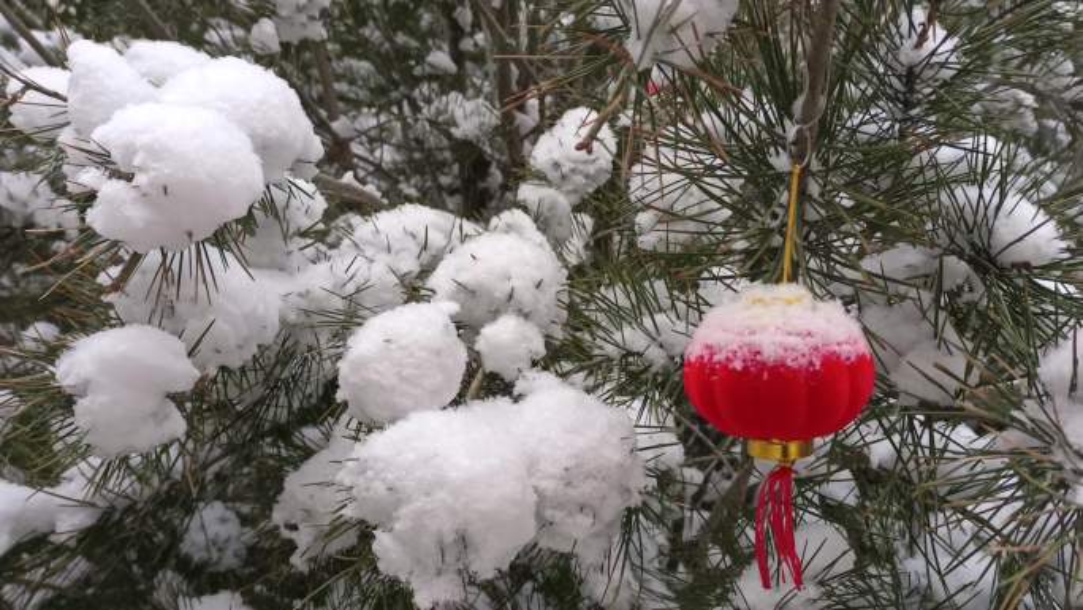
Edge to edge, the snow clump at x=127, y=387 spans 5 centimeters.
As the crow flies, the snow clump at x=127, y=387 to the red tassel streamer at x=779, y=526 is 25 centimeters.
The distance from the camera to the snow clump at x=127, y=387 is 39 centimeters.
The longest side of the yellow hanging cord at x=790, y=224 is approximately 4 centimeters.
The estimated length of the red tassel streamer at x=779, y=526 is 4 centimeters.
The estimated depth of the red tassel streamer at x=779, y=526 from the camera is 34 centimeters.
